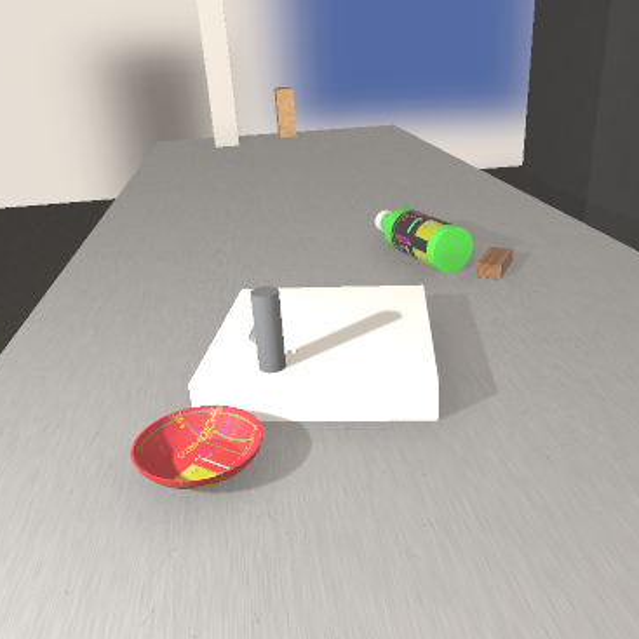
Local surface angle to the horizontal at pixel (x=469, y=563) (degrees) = 0°
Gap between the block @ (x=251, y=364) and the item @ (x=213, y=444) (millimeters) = 14 millimetres
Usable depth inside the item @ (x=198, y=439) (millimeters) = 19 millimetres
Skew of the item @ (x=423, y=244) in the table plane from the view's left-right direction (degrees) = 66°
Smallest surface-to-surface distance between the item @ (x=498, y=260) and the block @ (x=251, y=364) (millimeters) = 129 millimetres
